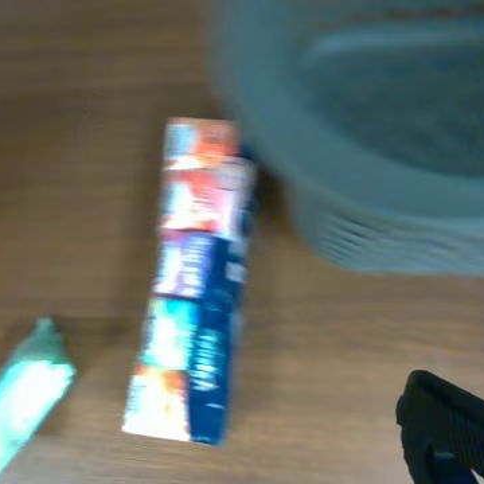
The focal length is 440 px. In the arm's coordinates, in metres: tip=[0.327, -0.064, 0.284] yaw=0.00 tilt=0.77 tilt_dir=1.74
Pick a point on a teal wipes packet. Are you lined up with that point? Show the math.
Teal wipes packet: pixel (8, 409)
Where the gripper would land if lowered vertically: (242, 383)
Offset right in the image ≈ -0.194 m
Offset up in the image ≈ -0.023 m
Image right, in the arm's axes = (cos(yaw), sin(yaw)) = (cos(0.00), sin(0.00)) = (1.000, 0.000)
Image up, in the arm's axes = (-sin(yaw), cos(yaw)) = (0.000, 1.000)
Move = offset right × image right + offset up × image up = -0.194 × (1.000, 0.000) + (-0.023) × (0.000, 1.000) = (-0.194, -0.023) m
Target = tip + move = (0.327, -0.064) + (-0.194, -0.023) = (0.133, -0.087) m
Length of the move = √((-0.194)² + (-0.023)²) = 0.195 m
Lined up (within 0.02 m)? 0.195 ≥ 0.02, so no
